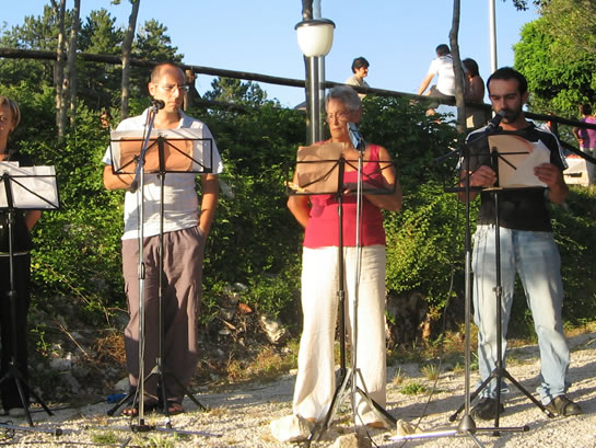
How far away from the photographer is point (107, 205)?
32.8ft

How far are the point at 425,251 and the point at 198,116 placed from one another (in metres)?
3.35

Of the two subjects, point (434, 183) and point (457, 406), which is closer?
point (457, 406)

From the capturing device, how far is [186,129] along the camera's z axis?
586cm

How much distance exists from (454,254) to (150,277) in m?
4.62

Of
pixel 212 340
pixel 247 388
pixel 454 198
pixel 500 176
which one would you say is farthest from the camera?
pixel 454 198

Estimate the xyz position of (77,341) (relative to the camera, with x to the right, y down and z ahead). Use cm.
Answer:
(-192, 102, 855)

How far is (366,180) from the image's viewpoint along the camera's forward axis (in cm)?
560

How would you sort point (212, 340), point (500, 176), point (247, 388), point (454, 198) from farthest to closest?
1. point (454, 198)
2. point (212, 340)
3. point (247, 388)
4. point (500, 176)

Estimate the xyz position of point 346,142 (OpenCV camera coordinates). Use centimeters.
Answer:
(28, -46, 566)

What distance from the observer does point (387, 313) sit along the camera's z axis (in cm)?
988

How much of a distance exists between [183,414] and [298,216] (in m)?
1.49

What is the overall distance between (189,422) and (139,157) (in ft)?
5.35

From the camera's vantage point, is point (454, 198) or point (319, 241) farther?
point (454, 198)

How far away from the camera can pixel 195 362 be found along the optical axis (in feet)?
20.9

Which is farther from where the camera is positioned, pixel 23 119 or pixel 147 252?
pixel 23 119

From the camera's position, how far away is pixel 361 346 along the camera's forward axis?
18.5 feet

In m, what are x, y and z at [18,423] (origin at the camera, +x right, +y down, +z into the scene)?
(-1.73, 1.23, 6.07)

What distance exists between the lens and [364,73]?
13284 millimetres

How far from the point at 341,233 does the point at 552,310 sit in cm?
144

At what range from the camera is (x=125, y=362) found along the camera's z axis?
8.55 metres

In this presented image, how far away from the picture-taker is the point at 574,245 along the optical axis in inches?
468

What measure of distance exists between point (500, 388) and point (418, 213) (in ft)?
15.7
